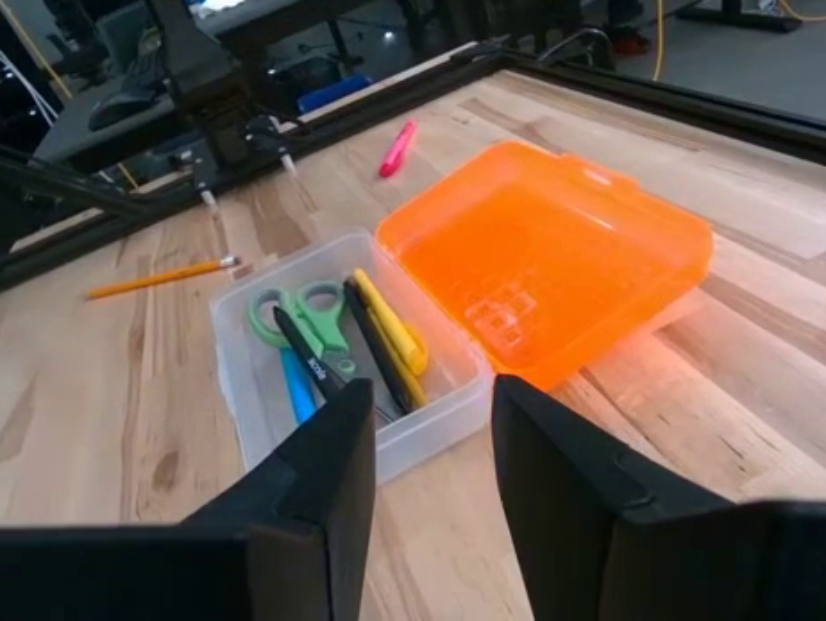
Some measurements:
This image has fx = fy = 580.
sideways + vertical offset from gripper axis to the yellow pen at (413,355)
Right by 0.012 m, then down by 0.098 m
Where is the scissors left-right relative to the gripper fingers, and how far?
Left by 0.052 m
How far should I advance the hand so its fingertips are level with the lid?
0.279 m
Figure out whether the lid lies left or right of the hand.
Right
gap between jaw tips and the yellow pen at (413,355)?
0.237 m
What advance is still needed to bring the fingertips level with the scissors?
0.271 m
